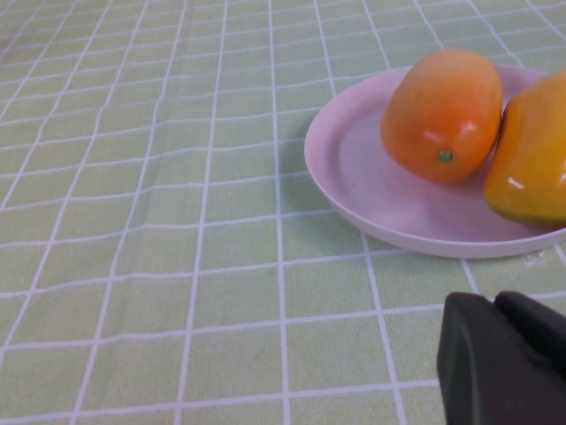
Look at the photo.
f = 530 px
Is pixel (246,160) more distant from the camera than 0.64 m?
No.
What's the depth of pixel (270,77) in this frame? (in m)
Roughly 0.458 m.
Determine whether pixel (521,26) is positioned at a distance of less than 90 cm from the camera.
Yes.
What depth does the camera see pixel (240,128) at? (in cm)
Roughly 40.5 cm.
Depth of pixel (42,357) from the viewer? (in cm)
Roughly 27.2 cm.
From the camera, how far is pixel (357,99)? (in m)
Roughly 0.384 m.
